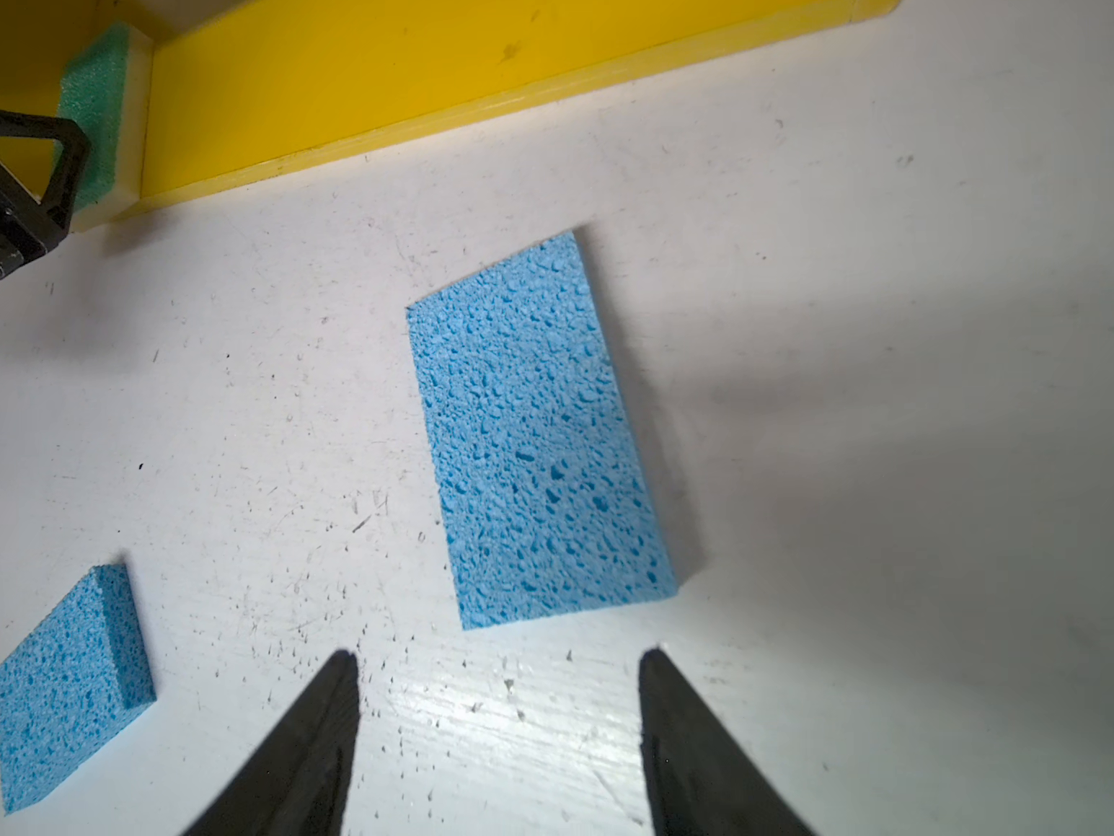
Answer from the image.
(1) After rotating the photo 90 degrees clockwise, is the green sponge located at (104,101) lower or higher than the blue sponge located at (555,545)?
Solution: higher
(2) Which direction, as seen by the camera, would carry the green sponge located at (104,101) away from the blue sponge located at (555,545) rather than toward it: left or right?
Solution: left
